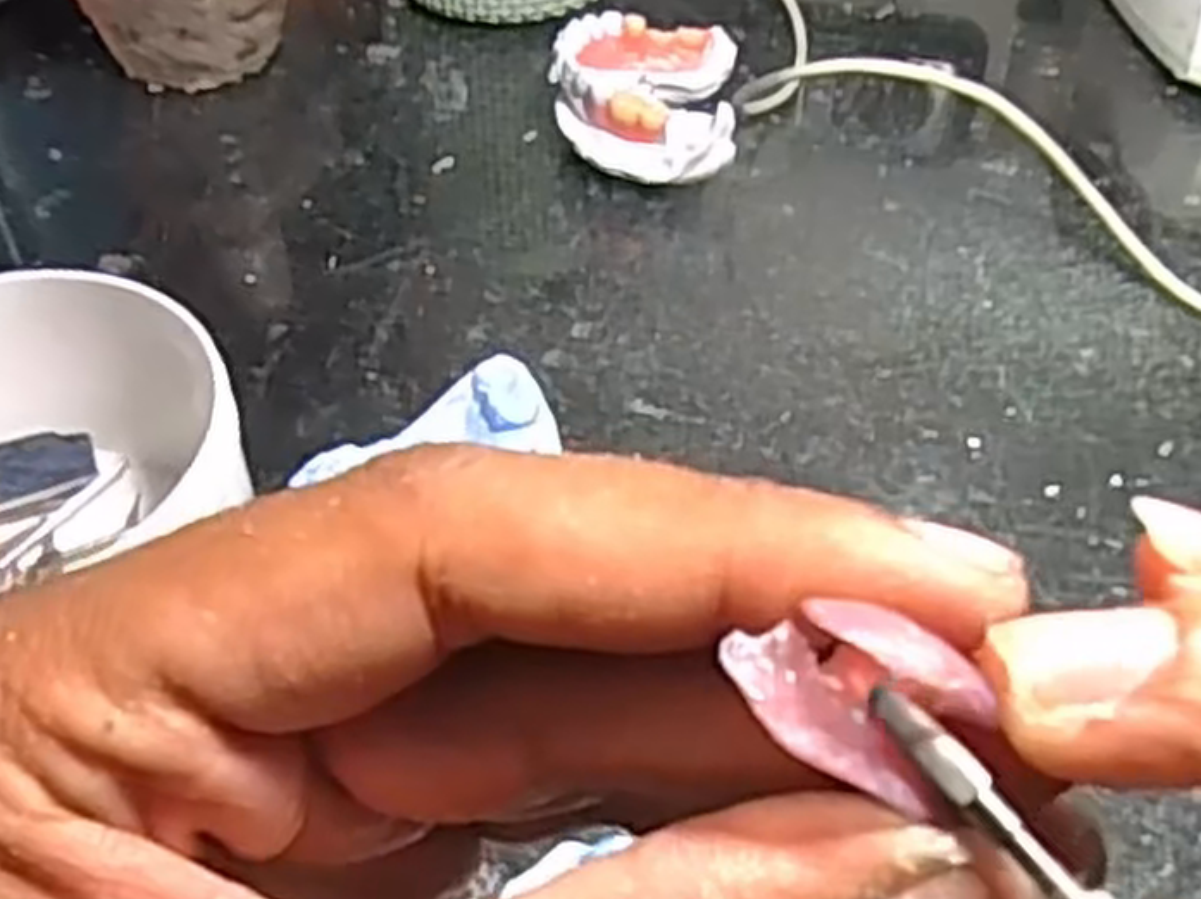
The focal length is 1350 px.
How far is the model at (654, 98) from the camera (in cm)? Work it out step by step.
Edges: (553, 113), (737, 114)
Physical span ≈ 5.8 cm
Span in pixels = √((737 - 553)² + (114 - 113)²) = 184 px
Distance from the camera = focal length · physical span / span in pixels = 1350 · 5.8 / 184 = 42.6 cm
